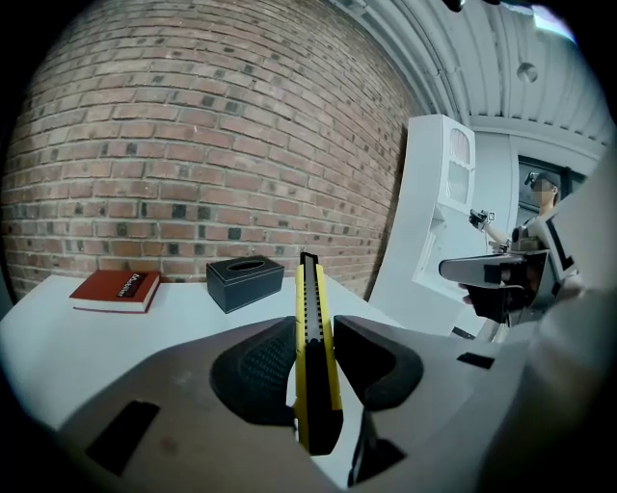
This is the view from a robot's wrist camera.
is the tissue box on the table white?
no, it's black
In this picture, how far from the camera is the black tissue box located at column 244, row 282?
33.6 centimeters.
closer to camera: the point at column 176, row 231 or the point at column 307, row 340?
The point at column 307, row 340.
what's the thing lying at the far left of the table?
a book
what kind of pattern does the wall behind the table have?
it's made of reddish bricks in rows, with some darker bricks scattered around.
How far away does the point at column 375, row 170 sit from the point where this was shot?
74.7 centimeters.
